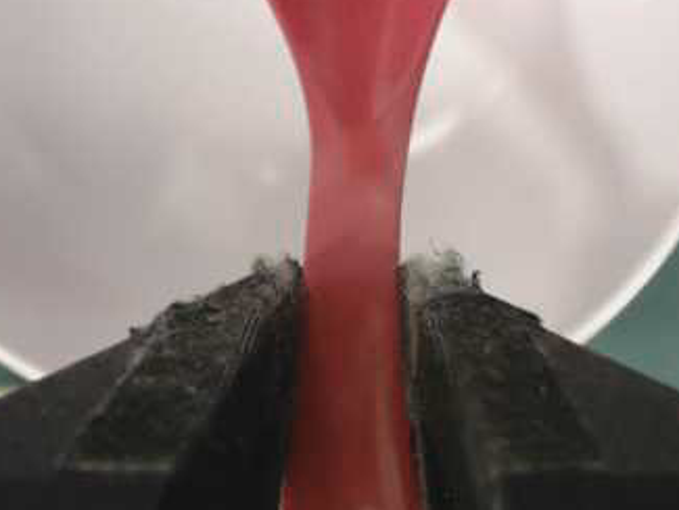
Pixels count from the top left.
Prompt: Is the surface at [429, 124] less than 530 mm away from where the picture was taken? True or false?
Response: True

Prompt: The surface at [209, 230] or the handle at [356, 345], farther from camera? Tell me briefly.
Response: The surface at [209, 230] is the farther one.

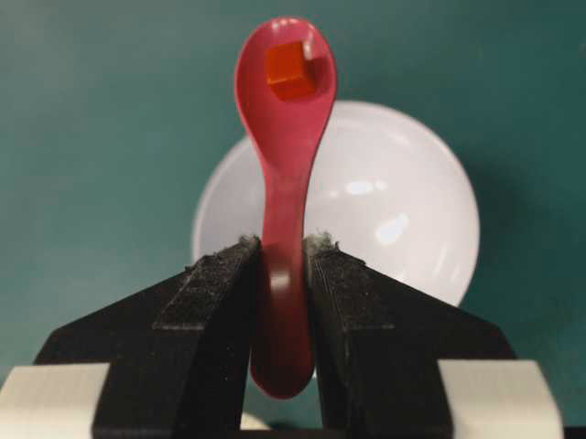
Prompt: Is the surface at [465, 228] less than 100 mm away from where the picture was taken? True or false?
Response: False

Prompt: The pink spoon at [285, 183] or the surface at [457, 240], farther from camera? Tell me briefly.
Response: The surface at [457, 240] is the farther one.

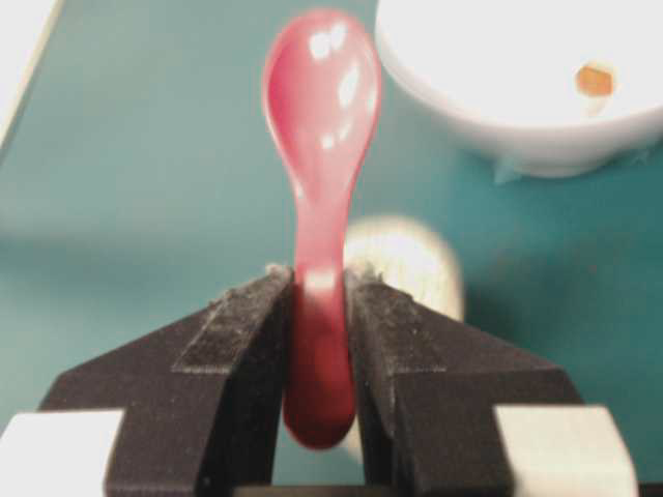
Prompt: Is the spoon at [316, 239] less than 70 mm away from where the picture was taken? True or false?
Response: False

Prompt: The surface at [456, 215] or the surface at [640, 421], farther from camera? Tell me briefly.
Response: The surface at [456, 215] is the farther one.

